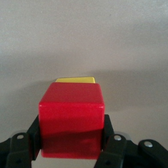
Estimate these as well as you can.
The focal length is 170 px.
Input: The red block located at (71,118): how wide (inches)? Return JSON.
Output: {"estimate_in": 2.0}
